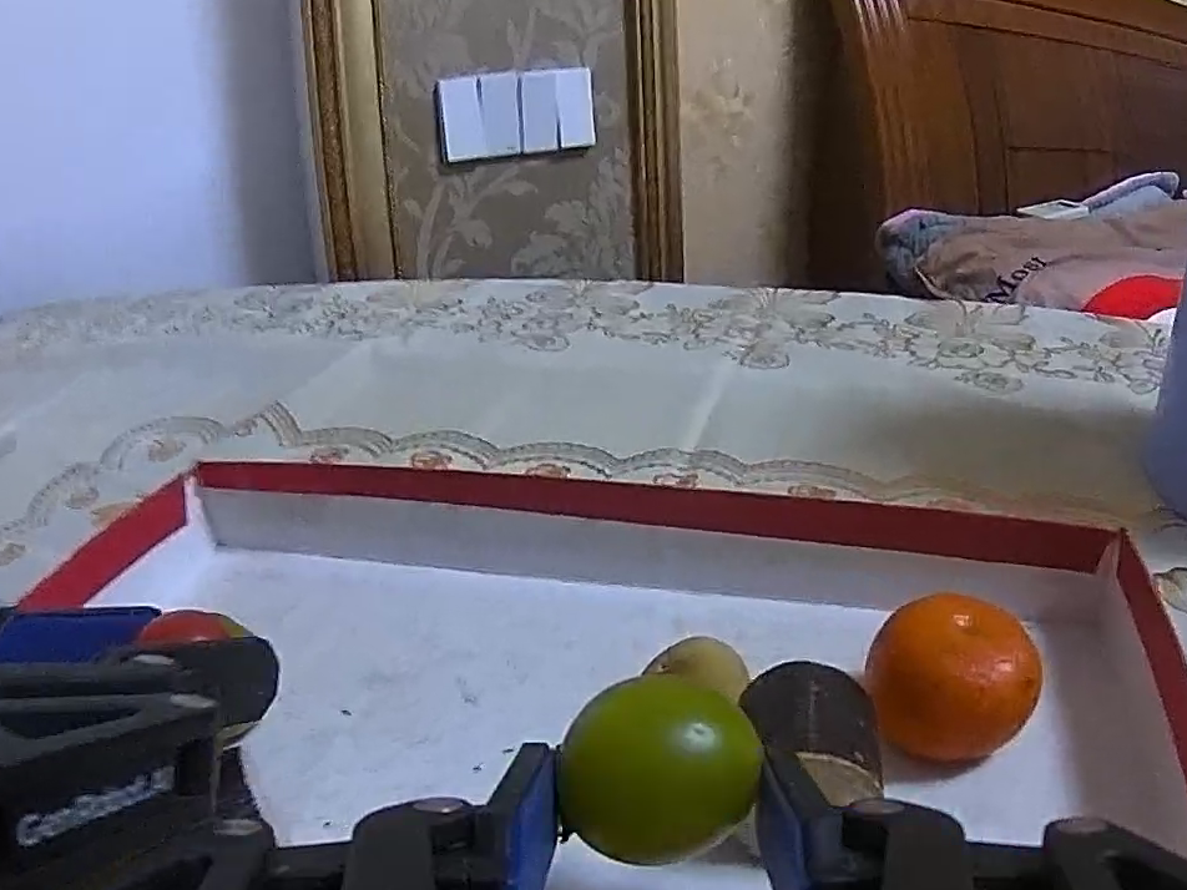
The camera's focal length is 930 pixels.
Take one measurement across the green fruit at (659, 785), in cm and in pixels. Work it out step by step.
True span ≈ 2.9 cm
Opposite edges: (659, 676), (659, 863)
Span in the image = 863 − 676 = 187 px
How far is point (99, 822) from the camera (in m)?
0.115
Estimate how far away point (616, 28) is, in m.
0.938
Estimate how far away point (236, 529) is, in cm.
31.7
